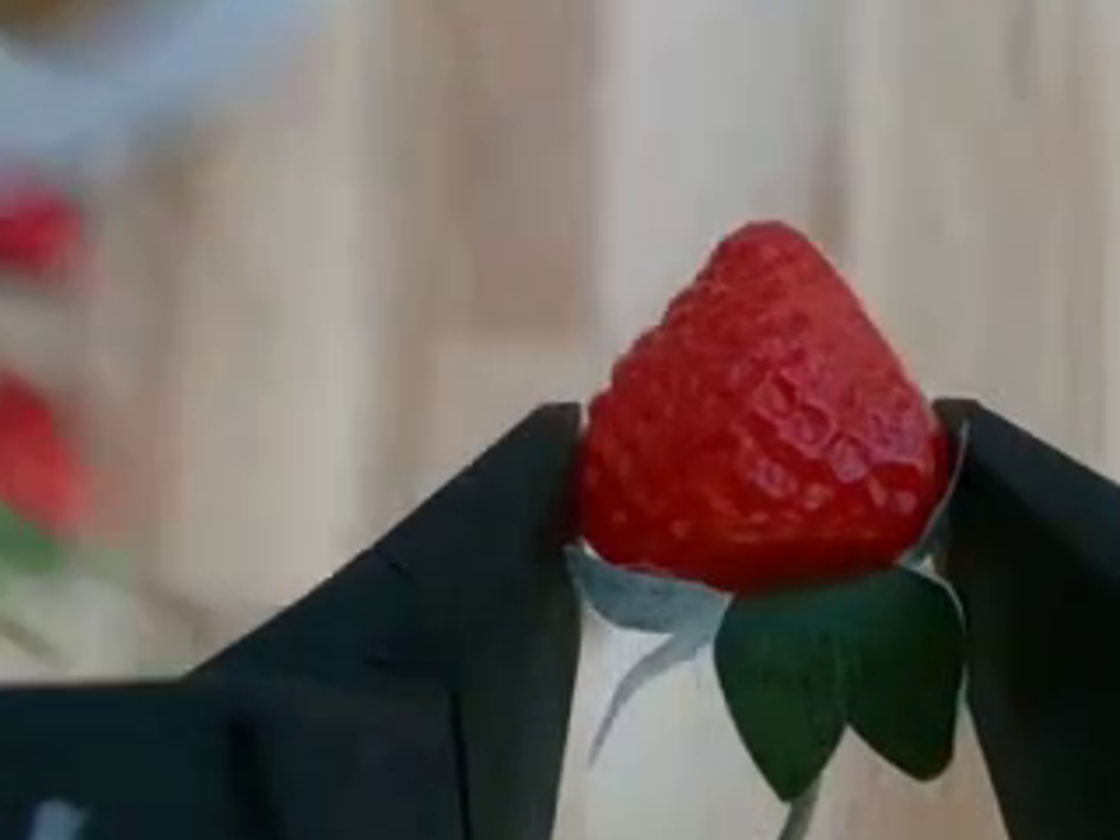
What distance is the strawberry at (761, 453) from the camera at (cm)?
Depth: 8.5 cm.
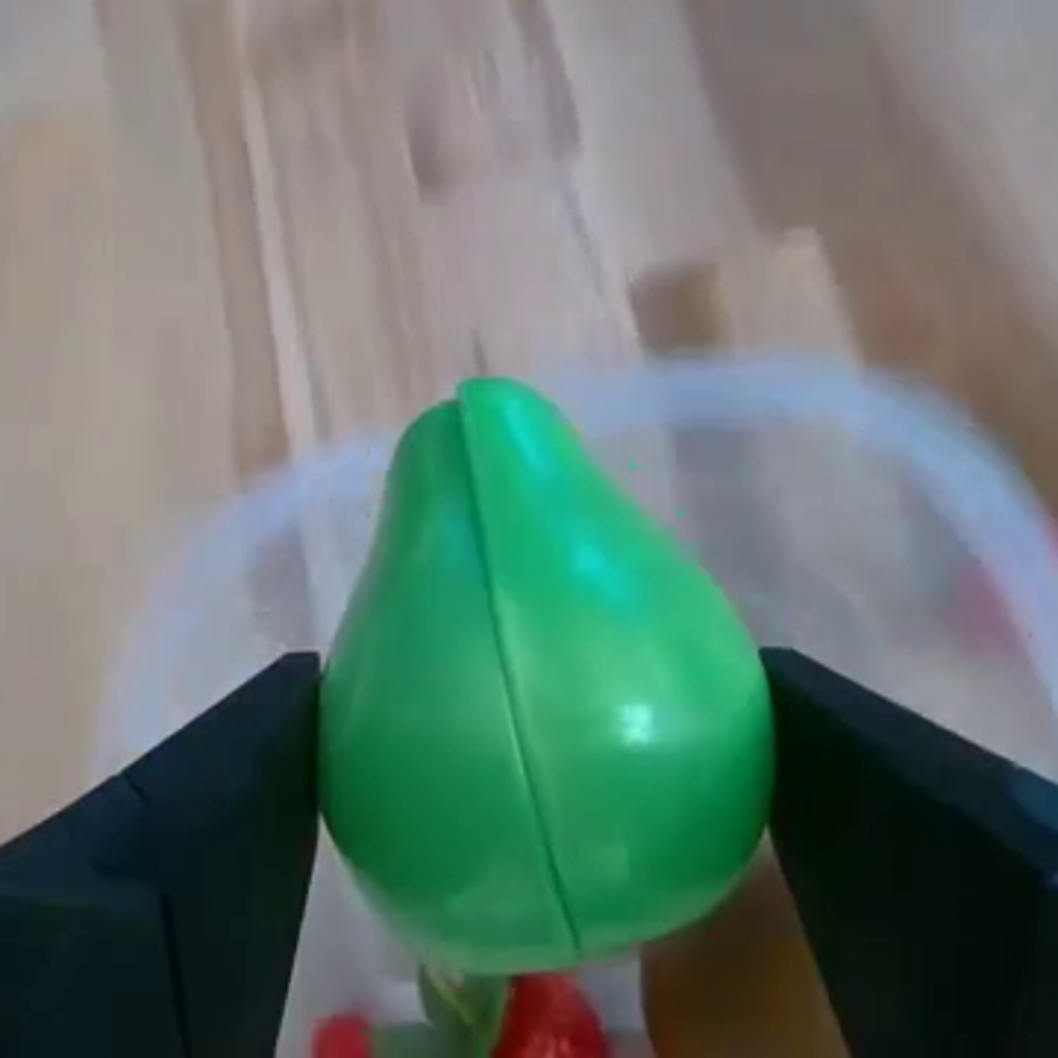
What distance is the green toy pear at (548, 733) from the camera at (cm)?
Depth: 8.4 cm.
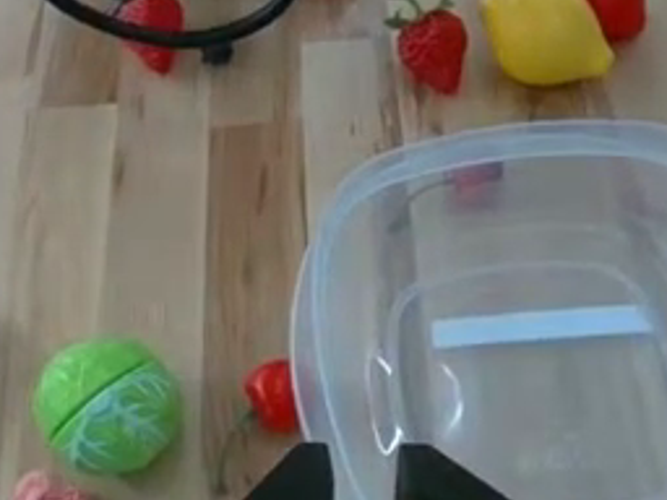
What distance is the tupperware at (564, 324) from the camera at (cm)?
Depth: 32.9 cm.
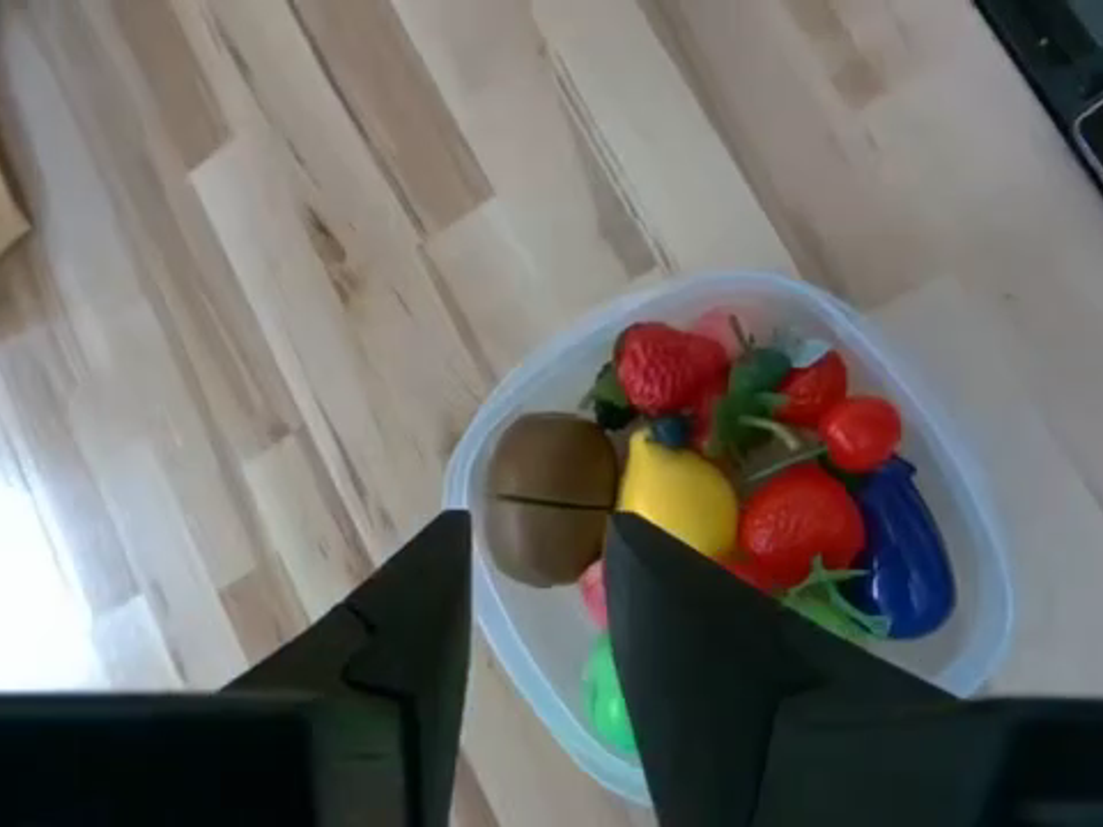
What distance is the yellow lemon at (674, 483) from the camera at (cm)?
Depth: 25.1 cm.
